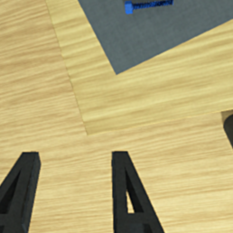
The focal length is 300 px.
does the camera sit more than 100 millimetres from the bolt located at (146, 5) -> yes
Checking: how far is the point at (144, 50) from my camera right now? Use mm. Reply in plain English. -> From the viewpoint of this photo, the point at (144, 50) is 378 millimetres away.
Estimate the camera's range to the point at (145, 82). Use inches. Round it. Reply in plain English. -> The camera is separated from the point at (145, 82) by 15 inches.
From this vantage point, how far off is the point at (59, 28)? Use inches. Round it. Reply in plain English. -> The z-distance from the camera to the point at (59, 28) is 15 inches.
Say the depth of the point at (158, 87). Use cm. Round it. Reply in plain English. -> From the viewpoint of this photo, the point at (158, 87) is 39 centimetres away.
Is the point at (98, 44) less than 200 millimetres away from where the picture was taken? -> no
